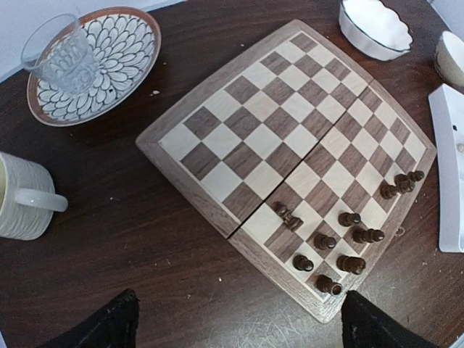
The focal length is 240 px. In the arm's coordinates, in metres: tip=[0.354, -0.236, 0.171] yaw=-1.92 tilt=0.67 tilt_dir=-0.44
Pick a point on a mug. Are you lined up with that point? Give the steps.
Mug: at (30, 201)
Spot straight below the gripper: (230, 267)
Gap right in the image ≈ -0.201 m
Gap up in the image ≈ 0.052 m
Image right, in the arm's axes = (cos(yaw), sin(yaw)) = (cos(-1.92), sin(-1.92)) = (-0.342, -0.940)
Image up, in the arm's axes = (-sin(yaw), cos(yaw)) = (0.940, -0.342)
Move = gap right × image right + gap up × image up = -0.201 × (-0.342, -0.940) + 0.052 × (0.940, -0.342) = (0.118, 0.171) m
New position = tip + move = (0.354, -0.236) + (0.118, 0.171) = (0.472, -0.065) m
Distance to move = √(0.118² + 0.171²) = 0.208 m
Lined up (within 0.02 m)? 0.208 ≥ 0.02, so no
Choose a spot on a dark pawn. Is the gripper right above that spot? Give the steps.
Dark pawn: at (301, 262)
Spot straight below the gripper: (230, 267)
Gap right in the image ≈ 0.065 m
Gap up in the image ≈ 0.008 m
Image right, in the arm's axes = (cos(yaw), sin(yaw)) = (cos(-1.92), sin(-1.92)) = (-0.342, -0.940)
Image up, in the arm's axes = (-sin(yaw), cos(yaw)) = (0.940, -0.342)
Move = gap right × image right + gap up × image up = 0.065 × (-0.342, -0.940) + 0.008 × (0.940, -0.342) = (-0.015, -0.064) m
New position = tip + move = (0.354, -0.236) + (-0.015, -0.064) = (0.339, -0.300) m
Distance to move = √((-0.015)² + (-0.064)²) = 0.066 m
Lined up (within 0.02 m)? 0.066 ≥ 0.02, so no
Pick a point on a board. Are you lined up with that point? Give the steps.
Board: at (292, 127)
Spot straight below the gripper: (230, 267)
Gap right in the image ≈ 0.066 m
Gap up in the image ≈ 0.150 m
Image right, in the arm's axes = (cos(yaw), sin(yaw)) = (cos(-1.92), sin(-1.92)) = (-0.342, -0.940)
Image up, in the arm's axes = (-sin(yaw), cos(yaw)) = (0.940, -0.342)
Move = gap right × image right + gap up × image up = 0.066 × (-0.342, -0.940) + 0.150 × (0.940, -0.342) = (0.118, -0.113) m
New position = tip + move = (0.354, -0.236) + (0.118, -0.113) = (0.472, -0.349) m
Distance to move = √(0.118² + (-0.113)²) = 0.163 m
Lined up (within 0.02 m)? 0.163 ≥ 0.02, so no
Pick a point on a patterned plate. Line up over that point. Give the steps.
Patterned plate: at (123, 34)
Spot straight below the gripper: (230, 267)
Gap right in the image ≈ -0.163 m
Gap up in the image ≈ 0.309 m
Image right, in the arm's axes = (cos(yaw), sin(yaw)) = (cos(-1.92), sin(-1.92)) = (-0.342, -0.940)
Image up, in the arm's axes = (-sin(yaw), cos(yaw)) = (0.940, -0.342)
Move = gap right × image right + gap up × image up = -0.163 × (-0.342, -0.940) + 0.309 × (0.940, -0.342) = (0.346, 0.048) m
New position = tip + move = (0.354, -0.236) + (0.346, 0.048) = (0.700, -0.188) m
Distance to move = √(0.346² + 0.048²) = 0.349 m
Lined up to begin with (within 0.02 m)? 0.349 ≥ 0.02, so no
